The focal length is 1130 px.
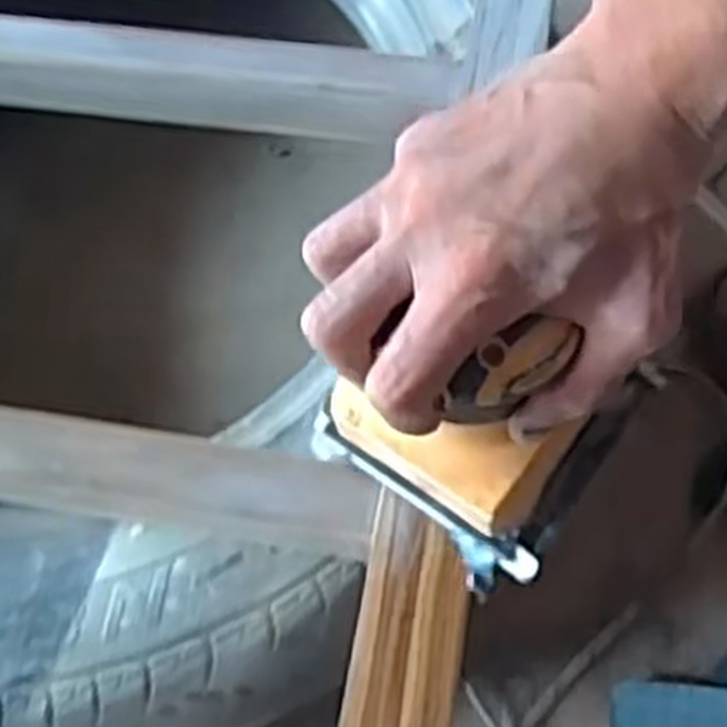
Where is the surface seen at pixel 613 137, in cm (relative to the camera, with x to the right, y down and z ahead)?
(7.6, -6.9, 33.6)

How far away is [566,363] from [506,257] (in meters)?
0.047

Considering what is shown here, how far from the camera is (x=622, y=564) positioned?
2.285 ft

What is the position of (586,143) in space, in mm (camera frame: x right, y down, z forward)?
(68, -67, 338)

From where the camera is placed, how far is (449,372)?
1.152 feet

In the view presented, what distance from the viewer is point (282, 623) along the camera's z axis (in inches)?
20.24

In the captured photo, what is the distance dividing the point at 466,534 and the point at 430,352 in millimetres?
129

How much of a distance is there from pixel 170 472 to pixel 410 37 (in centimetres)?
29.8

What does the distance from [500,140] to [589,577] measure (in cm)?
40.8

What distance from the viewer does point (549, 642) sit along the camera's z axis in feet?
2.262

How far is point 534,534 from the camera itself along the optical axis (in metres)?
0.449

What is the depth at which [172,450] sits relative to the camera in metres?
0.488

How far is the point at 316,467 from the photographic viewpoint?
0.481m

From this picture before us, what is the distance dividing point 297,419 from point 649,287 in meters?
0.233

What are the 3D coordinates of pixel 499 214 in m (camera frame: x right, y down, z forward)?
(0.041, -0.046, 0.340)

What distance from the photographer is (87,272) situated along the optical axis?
0.847 metres

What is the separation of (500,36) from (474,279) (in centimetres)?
26.5

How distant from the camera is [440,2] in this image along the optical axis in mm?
629
